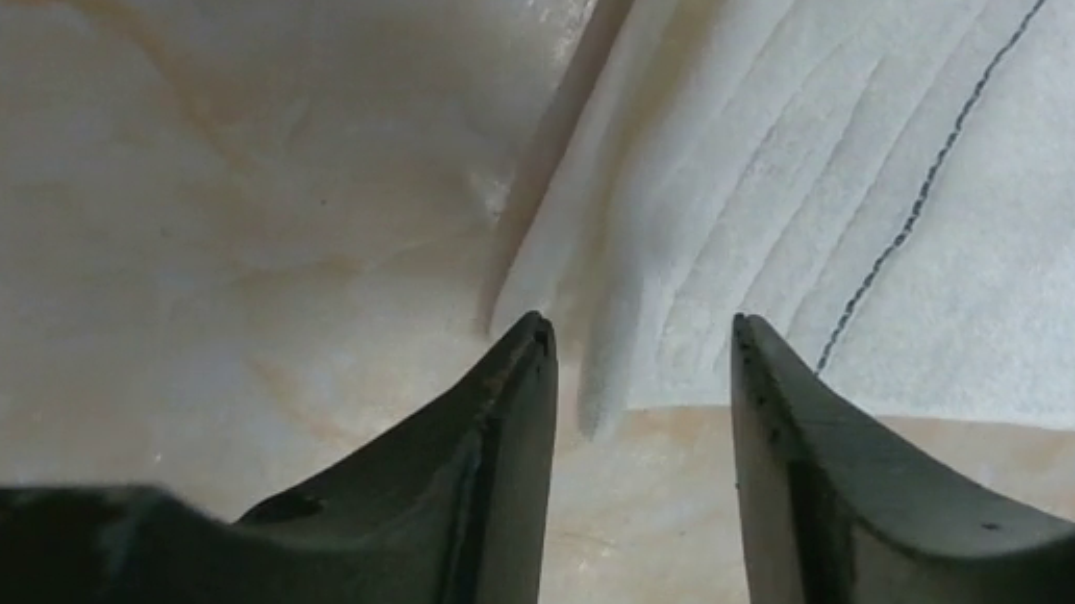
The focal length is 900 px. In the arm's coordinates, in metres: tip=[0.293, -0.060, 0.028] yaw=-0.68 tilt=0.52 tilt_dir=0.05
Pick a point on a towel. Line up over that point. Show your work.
Towel: at (1046, 117)
Where the gripper would land: (600, 279)
Offset right in the image ≈ 0.100 m
Offset up in the image ≈ 0.016 m
Image right, in the arm's axes = (cos(yaw), sin(yaw)) = (cos(-0.68), sin(-0.68)) = (0.778, -0.629)
Image up, in the arm's axes = (-sin(yaw), cos(yaw)) = (0.629, 0.778)
Move = offset right · image right + offset up · image up = 0.100 · (0.778, -0.629) + 0.016 · (0.629, 0.778) = (0.088, -0.050) m
Target = tip + move = (0.293, -0.060) + (0.088, -0.050) = (0.381, -0.110) m
Distance to move = √(0.088² + (-0.050)²) = 0.101 m
Lined up to begin with (within 0.02 m)? 0.101 ≥ 0.02, so no
